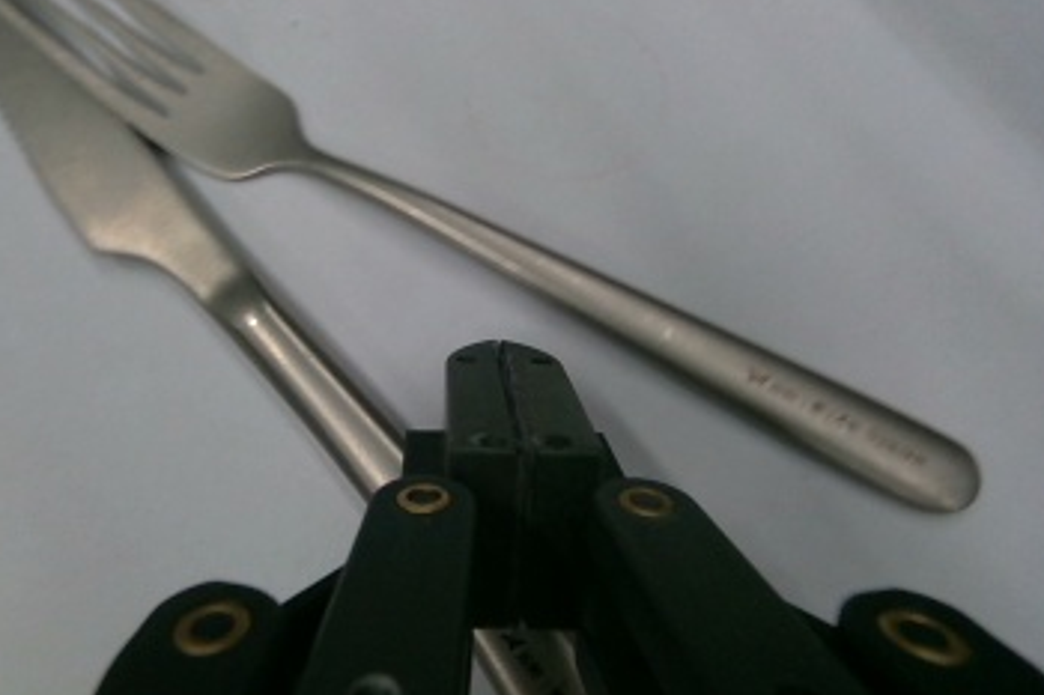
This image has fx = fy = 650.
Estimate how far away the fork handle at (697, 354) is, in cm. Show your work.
Real size ≈ 12.5 cm
Opposite edges: (311, 161), (973, 492)
Apparent size = √((973 - 311)² + (492 - 161)²) = 740 px
Depth = focal length · real size / apparent size = 650 · 12.5 / 740 = 11.0 cm
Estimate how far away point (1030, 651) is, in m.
0.094
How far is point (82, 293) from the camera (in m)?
0.126
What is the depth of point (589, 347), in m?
0.113
